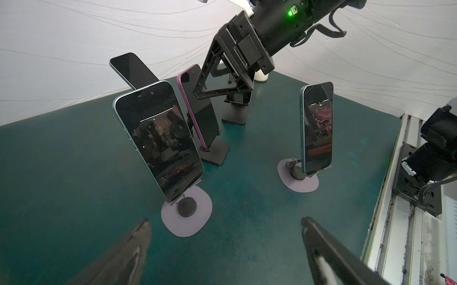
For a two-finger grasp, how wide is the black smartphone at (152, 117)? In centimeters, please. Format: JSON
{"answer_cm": 6.9}
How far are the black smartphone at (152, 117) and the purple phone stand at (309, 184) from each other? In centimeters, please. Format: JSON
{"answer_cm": 31.6}
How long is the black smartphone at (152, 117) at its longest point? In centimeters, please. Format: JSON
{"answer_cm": 14.6}
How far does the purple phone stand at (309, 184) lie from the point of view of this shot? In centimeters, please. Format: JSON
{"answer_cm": 33.0}
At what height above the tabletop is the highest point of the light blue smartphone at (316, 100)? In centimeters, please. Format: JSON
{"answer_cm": 17.2}
